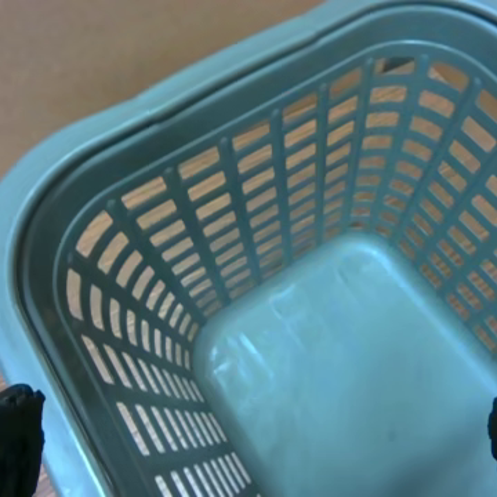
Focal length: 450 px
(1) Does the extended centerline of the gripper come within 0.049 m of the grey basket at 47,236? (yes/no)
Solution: No.
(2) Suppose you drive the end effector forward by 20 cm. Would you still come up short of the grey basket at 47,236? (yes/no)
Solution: No.
